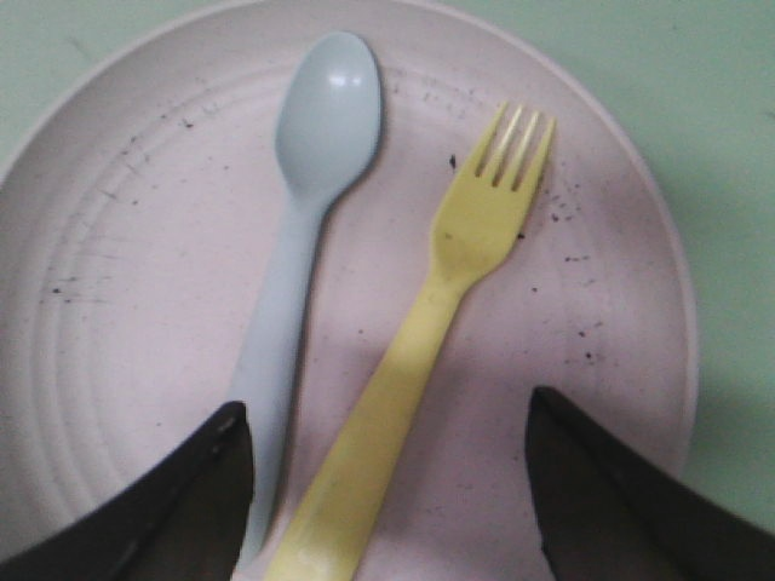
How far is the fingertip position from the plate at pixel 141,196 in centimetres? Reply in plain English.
Straight-line range from the fingertips to the plate at pixel 141,196: 12.0 cm.
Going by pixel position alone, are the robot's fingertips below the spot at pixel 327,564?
No.
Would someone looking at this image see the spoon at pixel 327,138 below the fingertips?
No.
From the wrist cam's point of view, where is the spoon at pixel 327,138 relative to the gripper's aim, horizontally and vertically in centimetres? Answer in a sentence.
Aligning the claw with the spoon at pixel 327,138 in the gripper's own frame takes 2.1 cm to the left and 4.7 cm up.
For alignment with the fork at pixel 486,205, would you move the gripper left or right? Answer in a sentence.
For alignment with the fork at pixel 486,205, the direction of travel is right.
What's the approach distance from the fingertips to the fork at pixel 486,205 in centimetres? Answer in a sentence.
The approach-axis offset between the TCP and the fork at pixel 486,205 is 7.7 cm.
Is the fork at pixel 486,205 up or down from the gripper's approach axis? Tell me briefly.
Move up.
